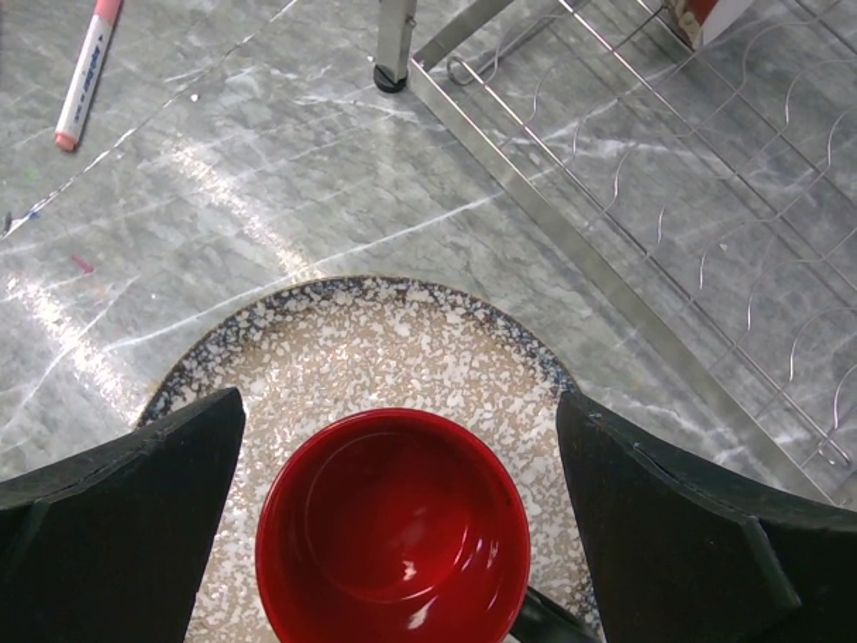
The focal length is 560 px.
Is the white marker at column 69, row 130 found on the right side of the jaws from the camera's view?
No.

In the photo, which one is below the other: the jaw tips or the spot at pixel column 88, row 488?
The spot at pixel column 88, row 488 appears below the jaw tips in the photo.

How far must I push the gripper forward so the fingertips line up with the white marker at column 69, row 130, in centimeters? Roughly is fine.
It's 24 centimeters.

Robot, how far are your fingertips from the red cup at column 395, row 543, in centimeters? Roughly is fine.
I estimate 18 centimeters.

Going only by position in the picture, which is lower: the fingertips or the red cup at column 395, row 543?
The red cup at column 395, row 543 is lower in the picture.

